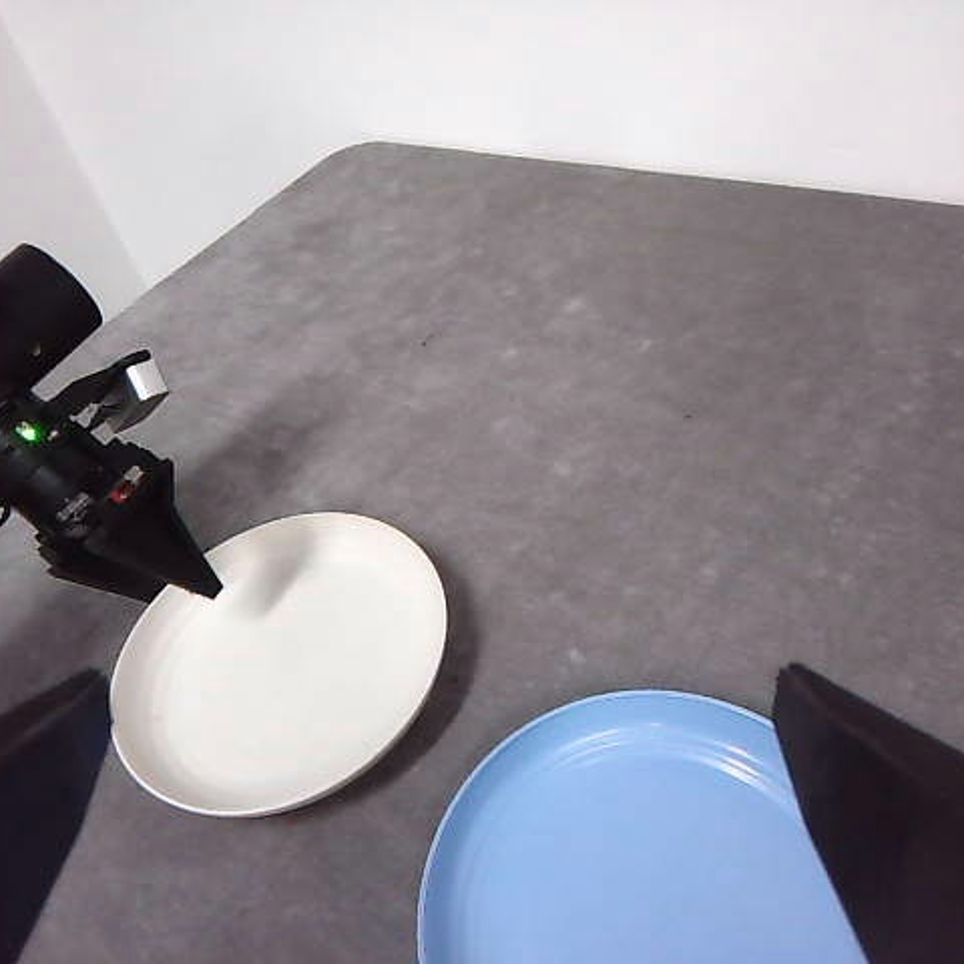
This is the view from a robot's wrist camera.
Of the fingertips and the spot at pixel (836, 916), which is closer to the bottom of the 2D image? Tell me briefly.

The spot at pixel (836, 916) is nearer the bottom of the 2D image than the fingertips.

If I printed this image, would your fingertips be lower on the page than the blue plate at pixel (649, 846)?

No.

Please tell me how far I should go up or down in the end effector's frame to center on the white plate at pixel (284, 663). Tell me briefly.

It's 21.7 centimetres down in the gripper's frame.

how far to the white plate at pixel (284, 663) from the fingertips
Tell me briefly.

About 41.8 centimetres straight-line.

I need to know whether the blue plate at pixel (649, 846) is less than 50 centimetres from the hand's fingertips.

Yes

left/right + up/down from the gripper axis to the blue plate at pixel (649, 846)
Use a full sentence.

It's 9.3 centimetres right and 23.0 centimetres down in the gripper's frame.

